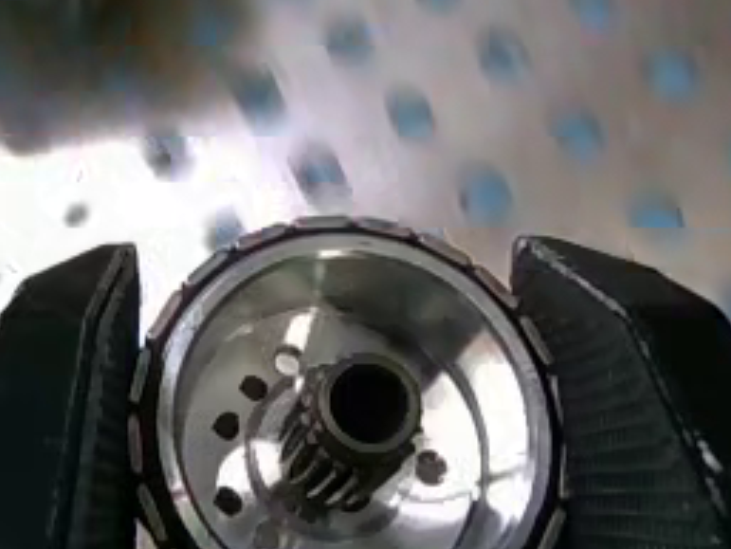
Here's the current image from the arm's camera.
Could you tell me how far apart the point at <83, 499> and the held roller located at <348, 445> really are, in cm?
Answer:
About 2.5 cm
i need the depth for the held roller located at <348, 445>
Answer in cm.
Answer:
About 8.7 cm
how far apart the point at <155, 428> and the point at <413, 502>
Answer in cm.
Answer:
About 2.2 cm
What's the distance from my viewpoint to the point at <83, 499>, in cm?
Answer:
About 6.7 cm
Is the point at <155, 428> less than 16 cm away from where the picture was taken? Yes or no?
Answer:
Yes
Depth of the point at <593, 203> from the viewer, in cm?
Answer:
About 14.2 cm
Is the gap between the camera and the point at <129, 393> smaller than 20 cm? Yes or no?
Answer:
Yes
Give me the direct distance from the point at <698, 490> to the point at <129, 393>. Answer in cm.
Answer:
About 4.3 cm
